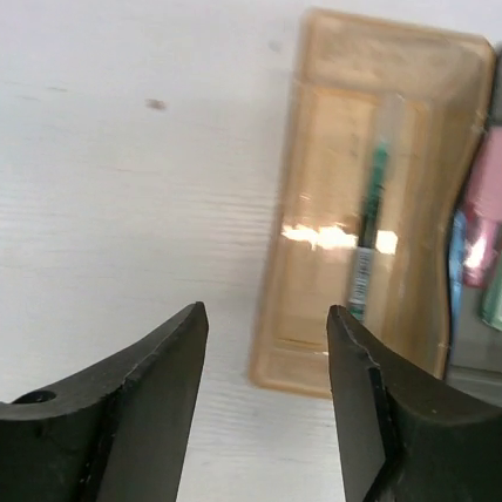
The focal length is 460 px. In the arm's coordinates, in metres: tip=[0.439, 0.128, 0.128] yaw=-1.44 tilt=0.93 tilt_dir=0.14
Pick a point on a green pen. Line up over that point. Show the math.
Green pen: pixel (391, 110)
Going straight down, the gripper lands at: (276, 301)
Error right in the image ≈ 0.062 m
Error up in the image ≈ 0.105 m
Image right, in the arm's axes = (cos(yaw), sin(yaw)) = (cos(-1.44), sin(-1.44)) = (0.130, -0.991)
Image up, in the arm's axes = (-sin(yaw), cos(yaw)) = (0.991, 0.130)
Move = error right · image right + error up · image up = 0.062 · (0.130, -0.991) + 0.105 · (0.991, 0.130) = (0.112, -0.048) m
New position = tip + move = (0.439, 0.128) + (0.112, -0.048) = (0.551, 0.080) m
Length of the move = √(0.112² + (-0.048)²) = 0.122 m
Lined up before the move (within 0.02 m)? 0.122 ≥ 0.02, so no
